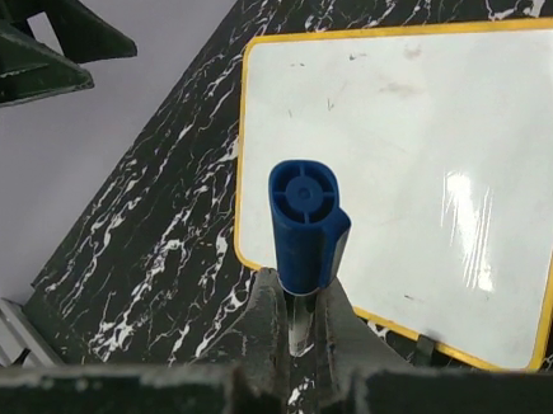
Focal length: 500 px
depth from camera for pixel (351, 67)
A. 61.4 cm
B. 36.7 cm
B.
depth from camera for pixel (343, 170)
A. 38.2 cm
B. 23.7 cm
A.
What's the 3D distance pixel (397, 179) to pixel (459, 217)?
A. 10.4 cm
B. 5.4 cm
B.
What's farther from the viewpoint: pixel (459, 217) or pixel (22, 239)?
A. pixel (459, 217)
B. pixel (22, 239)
B.
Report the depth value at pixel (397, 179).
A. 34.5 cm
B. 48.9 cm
A.
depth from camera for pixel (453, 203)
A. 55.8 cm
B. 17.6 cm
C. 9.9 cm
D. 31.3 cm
D.
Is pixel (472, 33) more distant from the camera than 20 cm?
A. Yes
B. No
A.
